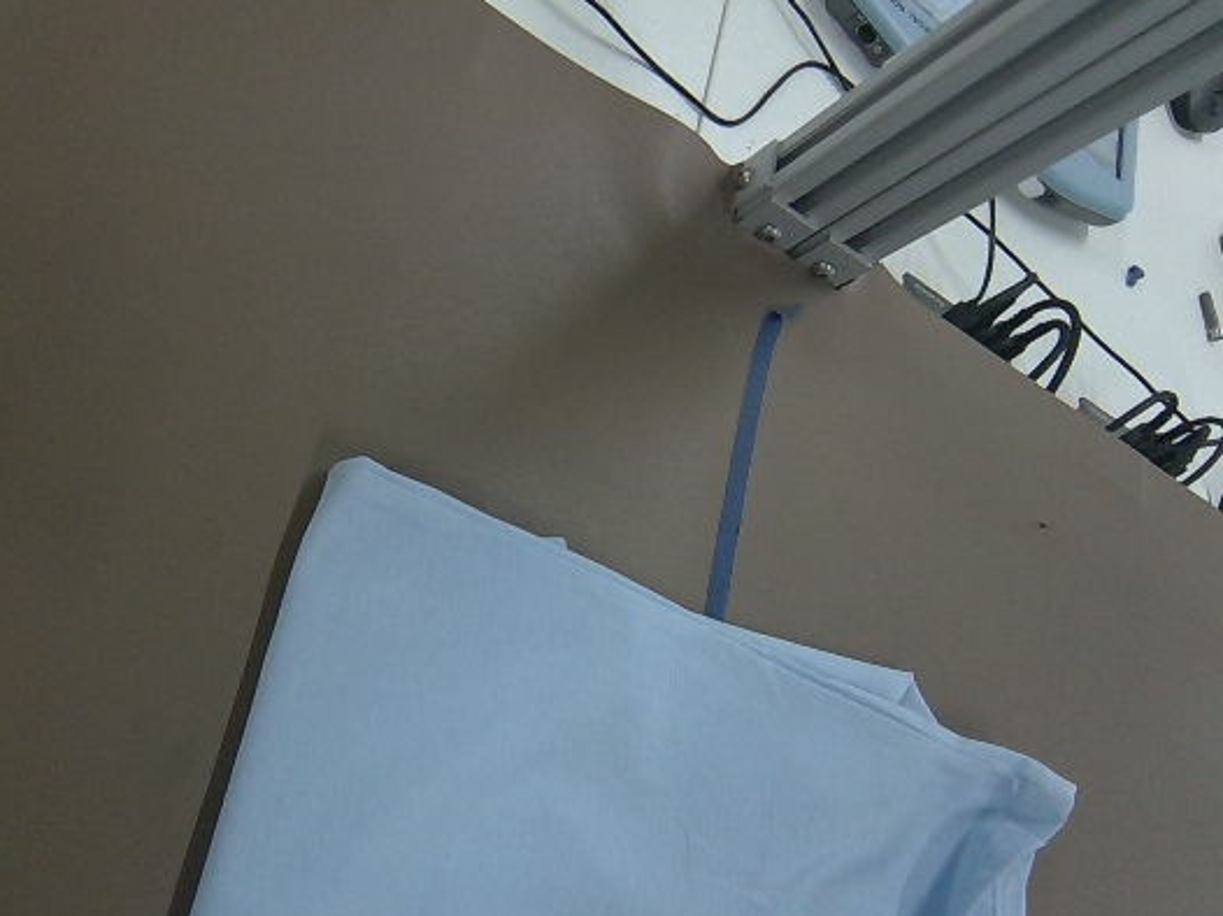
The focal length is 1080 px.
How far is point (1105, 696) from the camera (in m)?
0.525
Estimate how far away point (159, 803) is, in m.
0.299
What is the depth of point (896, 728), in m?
0.448
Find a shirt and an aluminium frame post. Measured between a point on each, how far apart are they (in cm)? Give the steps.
Shirt: at (619, 845), depth ≈ 36.8 cm
Aluminium frame post: at (968, 101), depth ≈ 38.7 cm
Difference across the image ≈ 29.1 cm
Depth difference = 38.7 - 36.8 = 1.9 cm
Straight-line distance = sqrt(difference across the image^2 + depth difference^2) = sqrt(29.1^2 + 1.9^2) = 29.2 cm
